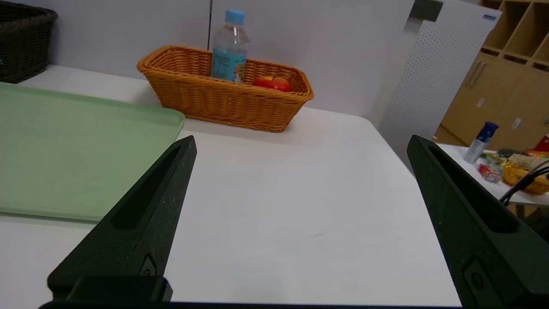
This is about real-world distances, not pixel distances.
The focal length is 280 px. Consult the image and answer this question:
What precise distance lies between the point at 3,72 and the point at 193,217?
447mm

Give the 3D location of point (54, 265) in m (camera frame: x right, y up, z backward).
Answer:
(-0.177, -0.085, -0.220)

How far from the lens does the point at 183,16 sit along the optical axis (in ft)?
1.854

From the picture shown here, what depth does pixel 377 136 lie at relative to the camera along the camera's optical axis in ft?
2.057

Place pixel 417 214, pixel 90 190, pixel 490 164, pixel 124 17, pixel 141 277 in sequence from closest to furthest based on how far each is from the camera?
pixel 141 277
pixel 90 190
pixel 417 214
pixel 124 17
pixel 490 164

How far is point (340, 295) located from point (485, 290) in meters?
0.195

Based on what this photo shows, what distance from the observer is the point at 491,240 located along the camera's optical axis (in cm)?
7.4

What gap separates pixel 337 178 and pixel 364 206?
2.60 inches

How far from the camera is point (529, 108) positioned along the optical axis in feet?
6.392

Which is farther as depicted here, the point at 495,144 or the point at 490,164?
the point at 495,144

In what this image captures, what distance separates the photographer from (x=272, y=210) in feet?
1.084

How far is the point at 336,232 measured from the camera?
1.057ft

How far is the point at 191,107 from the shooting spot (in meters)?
0.493

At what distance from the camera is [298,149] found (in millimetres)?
492

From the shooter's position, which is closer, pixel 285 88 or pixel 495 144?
pixel 285 88

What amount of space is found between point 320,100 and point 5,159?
22.39 inches

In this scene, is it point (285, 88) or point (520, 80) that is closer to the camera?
point (285, 88)

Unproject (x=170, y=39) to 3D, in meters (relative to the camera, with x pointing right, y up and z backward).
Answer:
(-0.224, 0.251, -0.586)

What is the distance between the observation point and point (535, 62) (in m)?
2.010

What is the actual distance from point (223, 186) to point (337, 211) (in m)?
0.148

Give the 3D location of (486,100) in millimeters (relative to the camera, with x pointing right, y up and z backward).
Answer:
(1709, 472, -2259)

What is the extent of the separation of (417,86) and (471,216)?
4.480 feet

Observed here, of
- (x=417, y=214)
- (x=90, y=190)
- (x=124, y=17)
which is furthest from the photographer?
(x=124, y=17)
